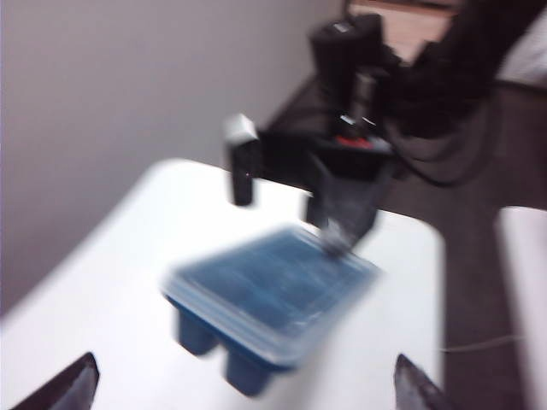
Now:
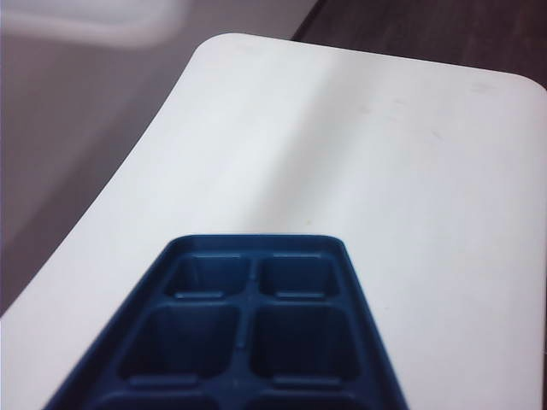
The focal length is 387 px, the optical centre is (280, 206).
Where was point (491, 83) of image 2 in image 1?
[398, 223]
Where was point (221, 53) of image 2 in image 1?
[180, 175]
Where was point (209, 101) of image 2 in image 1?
[166, 214]
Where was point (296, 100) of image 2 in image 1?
[244, 221]
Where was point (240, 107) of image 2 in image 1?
[194, 222]
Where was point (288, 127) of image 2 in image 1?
[236, 243]
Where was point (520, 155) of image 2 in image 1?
[422, 282]
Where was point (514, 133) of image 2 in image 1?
[417, 264]
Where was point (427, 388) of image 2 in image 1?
out of view
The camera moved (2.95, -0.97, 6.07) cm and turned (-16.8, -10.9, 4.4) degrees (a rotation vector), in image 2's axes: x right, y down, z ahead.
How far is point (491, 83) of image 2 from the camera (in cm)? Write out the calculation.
In image 1: (398, 223)
Lens distortion: small
Without the rotation = (398, 223) rotated by (16.8, 10.9, -4.4) degrees = (488, 90)
Shift in y = 90 − 83 = 7 px, too small to triangulate
Depth ≈ 45.8 cm
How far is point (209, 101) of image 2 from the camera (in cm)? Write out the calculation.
In image 1: (166, 214)
Lens distortion: small
Without the rotation = (166, 214) rotated by (16.8, 10.9, -4.4) degrees = (237, 106)
Shift in x = 237 − 209 = 28 px
Pixels from centre = 237 − 280 = -43 px
Depth = (focal length × move right − pixels from centre × move ahead) ÷ shift = (387 × 2.95 − (-43) × 6.07) ÷ 28 = (1141.65 − (-261.01)) ÷ 28 = 1402.66 ÷ 28 = 50.1 cm
